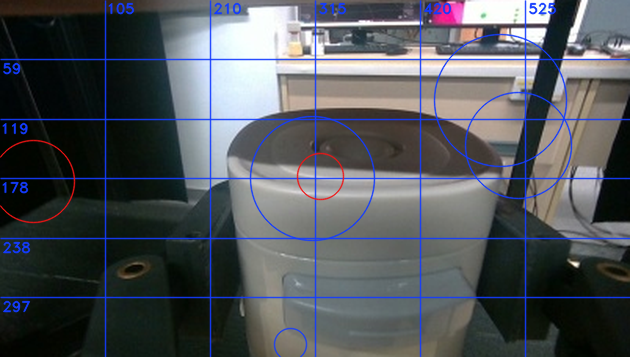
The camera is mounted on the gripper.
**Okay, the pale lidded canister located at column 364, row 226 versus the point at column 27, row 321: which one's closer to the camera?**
the pale lidded canister located at column 364, row 226

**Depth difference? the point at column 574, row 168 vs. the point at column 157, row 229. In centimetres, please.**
109 centimeters

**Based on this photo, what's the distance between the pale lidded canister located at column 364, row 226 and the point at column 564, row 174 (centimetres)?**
164 centimeters

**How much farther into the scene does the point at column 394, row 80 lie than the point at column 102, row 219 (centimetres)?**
104 centimeters

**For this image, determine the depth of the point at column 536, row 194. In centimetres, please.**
141 centimeters

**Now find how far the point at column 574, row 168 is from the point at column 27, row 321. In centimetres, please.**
170 centimeters

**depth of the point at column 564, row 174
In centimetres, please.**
135 centimeters

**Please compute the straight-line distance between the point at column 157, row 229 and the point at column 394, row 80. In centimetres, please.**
122 centimeters

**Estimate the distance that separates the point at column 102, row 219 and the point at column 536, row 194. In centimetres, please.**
158 centimeters

